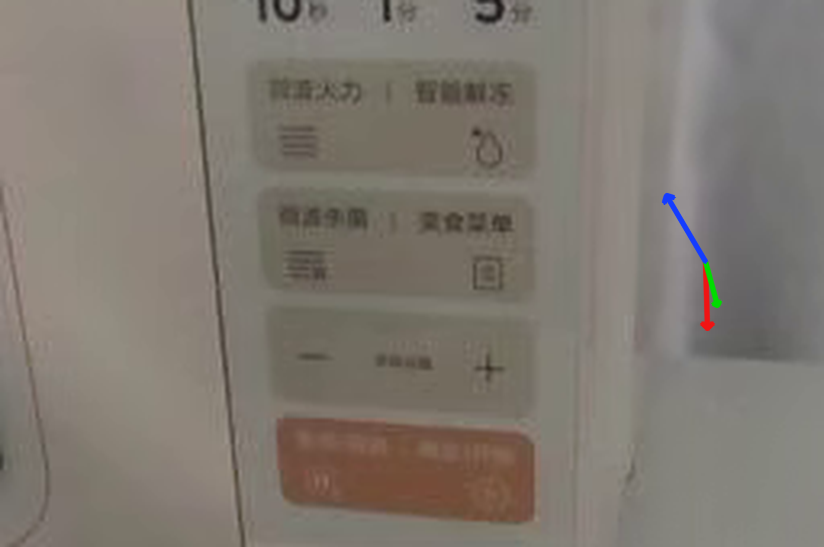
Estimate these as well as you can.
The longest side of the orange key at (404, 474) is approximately 5.9 centimeters.
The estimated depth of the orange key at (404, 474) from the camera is 28.6 centimeters.
